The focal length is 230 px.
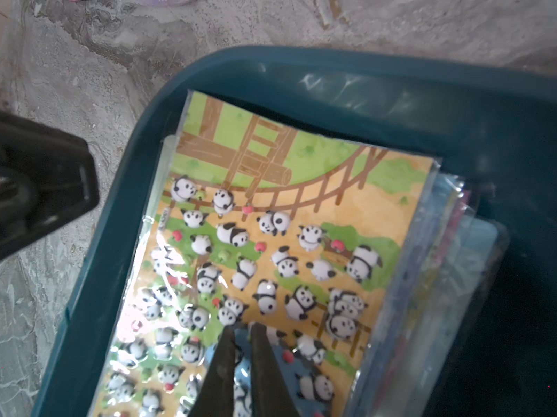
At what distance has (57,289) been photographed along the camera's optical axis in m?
0.200

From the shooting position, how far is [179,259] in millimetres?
99

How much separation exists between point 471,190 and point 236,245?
0.086 meters

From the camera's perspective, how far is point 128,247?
0.350 feet

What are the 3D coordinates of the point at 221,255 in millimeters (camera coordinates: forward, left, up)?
(100, 25, -19)

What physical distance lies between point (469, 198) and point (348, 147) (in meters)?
0.043

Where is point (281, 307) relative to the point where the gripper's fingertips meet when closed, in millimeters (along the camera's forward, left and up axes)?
(2, -14, 12)

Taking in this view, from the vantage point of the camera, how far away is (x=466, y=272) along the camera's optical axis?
9.0 cm

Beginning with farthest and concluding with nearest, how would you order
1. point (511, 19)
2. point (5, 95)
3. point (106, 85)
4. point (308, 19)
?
point (5, 95) > point (106, 85) > point (308, 19) > point (511, 19)

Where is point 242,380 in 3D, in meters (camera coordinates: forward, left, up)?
(0.066, 0.011, -0.045)

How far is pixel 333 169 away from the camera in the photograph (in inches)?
3.94

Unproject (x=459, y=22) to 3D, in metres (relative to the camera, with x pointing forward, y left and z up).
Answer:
(0.127, -0.086, 0.084)

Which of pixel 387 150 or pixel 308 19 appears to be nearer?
pixel 387 150

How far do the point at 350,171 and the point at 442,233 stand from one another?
37 mm

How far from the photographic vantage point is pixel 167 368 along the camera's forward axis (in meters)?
0.098

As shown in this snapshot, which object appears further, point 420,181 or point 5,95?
point 5,95

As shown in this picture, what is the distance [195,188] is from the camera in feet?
0.333

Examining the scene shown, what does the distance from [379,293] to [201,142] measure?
0.092 meters

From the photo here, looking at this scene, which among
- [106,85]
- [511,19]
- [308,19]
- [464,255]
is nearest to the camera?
[464,255]

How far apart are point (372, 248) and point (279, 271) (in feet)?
0.121

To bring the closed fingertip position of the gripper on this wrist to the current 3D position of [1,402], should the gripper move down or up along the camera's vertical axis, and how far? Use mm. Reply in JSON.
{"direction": "down", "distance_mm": 145}

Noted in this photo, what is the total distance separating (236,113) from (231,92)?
0.015 m

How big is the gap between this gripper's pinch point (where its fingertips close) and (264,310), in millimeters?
13

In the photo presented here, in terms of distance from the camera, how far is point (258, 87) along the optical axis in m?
0.106

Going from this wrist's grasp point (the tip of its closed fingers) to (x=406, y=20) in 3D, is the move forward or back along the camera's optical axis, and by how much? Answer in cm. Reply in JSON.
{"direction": "forward", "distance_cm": 3.9}

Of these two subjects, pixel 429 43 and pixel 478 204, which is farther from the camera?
pixel 429 43

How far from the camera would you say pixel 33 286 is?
0.699 ft
